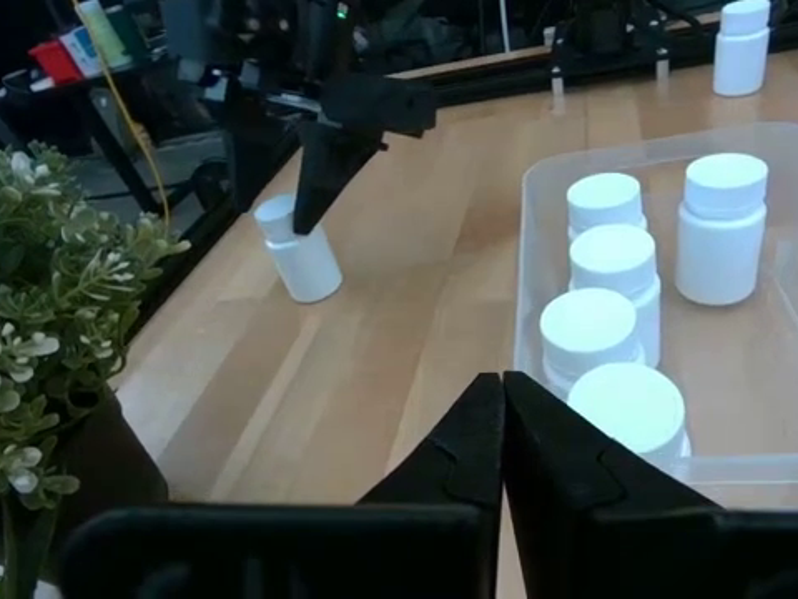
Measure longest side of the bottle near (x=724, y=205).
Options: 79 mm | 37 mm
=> 79 mm
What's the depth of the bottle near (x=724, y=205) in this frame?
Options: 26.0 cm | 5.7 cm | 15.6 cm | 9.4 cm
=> 26.0 cm
